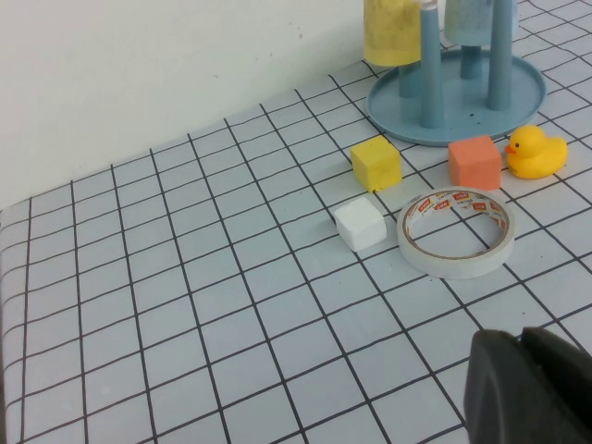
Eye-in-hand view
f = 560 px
- To tow the yellow duck @ (x=537, y=156) toward the nearer side edge of the picture, do you pull it left?
- no
- After the yellow duck @ (x=537, y=156) and the small yellow toy @ (x=375, y=157) trade places, the small yellow toy @ (x=375, y=157) ends up on which side of where it started in the image, right or left?
- right
- To crop the orange block @ (x=474, y=157) out of this picture while leaving the small yellow toy @ (x=375, y=157) in, which edge, left or right, should the crop come from?
- right
